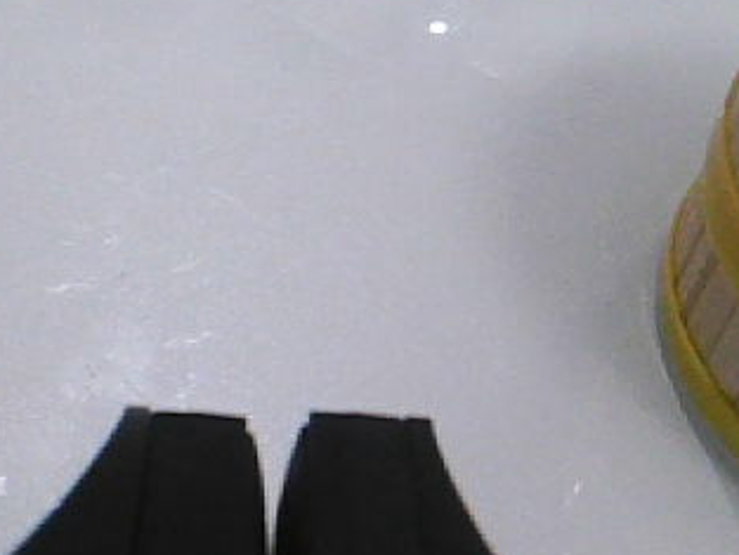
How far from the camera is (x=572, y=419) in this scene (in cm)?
41.3

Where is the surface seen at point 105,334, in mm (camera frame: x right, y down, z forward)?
(-95, 20, 410)

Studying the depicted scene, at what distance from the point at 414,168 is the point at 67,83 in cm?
15.6

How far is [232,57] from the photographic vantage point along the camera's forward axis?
520 millimetres

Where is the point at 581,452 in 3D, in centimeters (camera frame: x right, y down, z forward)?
(7.2, 5.9, 40.4)

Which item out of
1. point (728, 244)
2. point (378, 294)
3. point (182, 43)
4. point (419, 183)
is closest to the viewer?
point (728, 244)

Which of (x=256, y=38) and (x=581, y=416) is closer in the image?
(x=581, y=416)

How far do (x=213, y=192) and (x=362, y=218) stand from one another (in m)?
0.06

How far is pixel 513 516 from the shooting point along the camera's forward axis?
38.5 centimetres

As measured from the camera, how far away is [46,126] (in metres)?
0.48

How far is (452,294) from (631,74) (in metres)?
0.17

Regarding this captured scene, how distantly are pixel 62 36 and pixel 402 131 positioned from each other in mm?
162

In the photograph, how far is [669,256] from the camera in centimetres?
45.0

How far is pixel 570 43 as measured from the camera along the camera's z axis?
554 mm

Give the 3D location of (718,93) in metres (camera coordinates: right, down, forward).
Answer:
(0.158, -0.084, 0.541)

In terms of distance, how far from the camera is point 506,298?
445 mm

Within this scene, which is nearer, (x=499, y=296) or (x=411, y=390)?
(x=411, y=390)

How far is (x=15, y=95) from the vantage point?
0.49 metres

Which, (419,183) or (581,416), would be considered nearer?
(581,416)

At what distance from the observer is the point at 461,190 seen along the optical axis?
0.48 metres

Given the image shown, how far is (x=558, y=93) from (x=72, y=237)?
0.23 metres

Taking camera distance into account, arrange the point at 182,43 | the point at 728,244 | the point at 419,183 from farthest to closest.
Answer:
the point at 182,43, the point at 419,183, the point at 728,244

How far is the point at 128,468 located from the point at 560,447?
0.32m
